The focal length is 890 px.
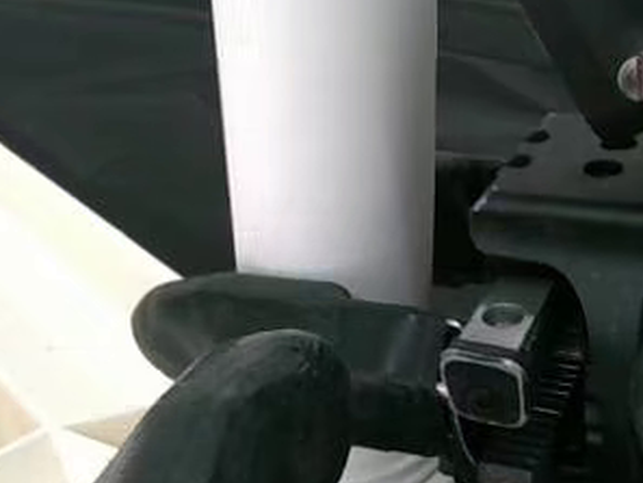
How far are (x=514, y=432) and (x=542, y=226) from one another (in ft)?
0.099

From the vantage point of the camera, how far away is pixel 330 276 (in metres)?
0.159

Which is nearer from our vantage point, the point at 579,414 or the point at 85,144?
the point at 579,414

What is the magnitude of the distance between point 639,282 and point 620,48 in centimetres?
3.2

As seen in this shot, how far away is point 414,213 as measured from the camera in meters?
0.160

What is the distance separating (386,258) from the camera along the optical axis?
0.523ft

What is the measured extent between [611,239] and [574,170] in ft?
0.055

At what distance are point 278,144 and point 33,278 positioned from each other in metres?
0.143

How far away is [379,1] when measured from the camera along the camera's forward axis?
145 millimetres

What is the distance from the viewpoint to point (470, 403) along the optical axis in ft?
0.397

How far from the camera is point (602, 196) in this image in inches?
4.91

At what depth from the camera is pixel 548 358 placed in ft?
0.415

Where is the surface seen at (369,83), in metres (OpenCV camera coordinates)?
(0.008, -0.026, 0.148)

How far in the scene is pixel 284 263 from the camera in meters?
0.160

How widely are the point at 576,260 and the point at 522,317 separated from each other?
0.011 m

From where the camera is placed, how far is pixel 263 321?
0.150 meters

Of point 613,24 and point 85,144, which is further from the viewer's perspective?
point 85,144

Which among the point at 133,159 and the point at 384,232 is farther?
the point at 133,159

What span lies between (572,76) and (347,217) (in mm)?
50

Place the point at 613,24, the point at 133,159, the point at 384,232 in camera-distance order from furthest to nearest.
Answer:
1. the point at 133,159
2. the point at 384,232
3. the point at 613,24

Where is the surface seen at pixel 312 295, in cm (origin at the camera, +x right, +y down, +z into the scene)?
(-0.1, 0.9, 14.7)

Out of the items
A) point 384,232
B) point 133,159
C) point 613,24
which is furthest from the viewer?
point 133,159

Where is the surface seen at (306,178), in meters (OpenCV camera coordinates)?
(-0.002, -0.011, 0.153)
